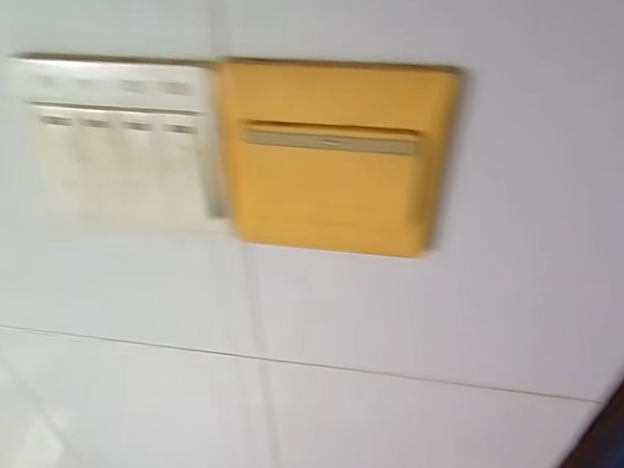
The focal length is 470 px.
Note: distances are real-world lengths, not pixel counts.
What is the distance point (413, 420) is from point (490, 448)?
0.166 m

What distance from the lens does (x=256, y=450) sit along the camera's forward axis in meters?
1.102

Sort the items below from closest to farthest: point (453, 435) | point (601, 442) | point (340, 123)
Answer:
1. point (340, 123)
2. point (453, 435)
3. point (601, 442)

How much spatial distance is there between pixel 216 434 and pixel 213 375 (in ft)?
0.442

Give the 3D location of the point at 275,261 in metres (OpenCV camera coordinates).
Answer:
(-0.020, 0.015, 0.249)

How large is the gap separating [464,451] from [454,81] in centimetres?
98.6

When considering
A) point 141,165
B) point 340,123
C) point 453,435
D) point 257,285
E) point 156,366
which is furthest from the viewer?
point 156,366

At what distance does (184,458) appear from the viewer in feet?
3.524

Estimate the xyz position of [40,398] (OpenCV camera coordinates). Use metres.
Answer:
(-0.586, 0.356, 1.008)

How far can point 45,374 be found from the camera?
1009 millimetres

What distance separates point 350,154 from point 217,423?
1.073 meters

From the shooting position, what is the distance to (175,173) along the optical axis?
0.196m

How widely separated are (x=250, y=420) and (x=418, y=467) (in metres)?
0.397

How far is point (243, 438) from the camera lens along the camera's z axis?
1106 millimetres

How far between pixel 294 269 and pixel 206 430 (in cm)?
97.4

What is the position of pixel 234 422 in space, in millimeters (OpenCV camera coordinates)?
(-184, 449, 1111)

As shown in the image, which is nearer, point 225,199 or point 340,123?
point 340,123

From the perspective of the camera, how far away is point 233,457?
1.094m

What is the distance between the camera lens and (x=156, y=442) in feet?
3.510

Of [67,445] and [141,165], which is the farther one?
[67,445]

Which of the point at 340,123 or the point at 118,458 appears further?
the point at 118,458

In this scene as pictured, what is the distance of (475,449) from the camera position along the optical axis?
95.3 centimetres

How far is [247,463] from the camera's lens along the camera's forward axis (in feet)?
3.585
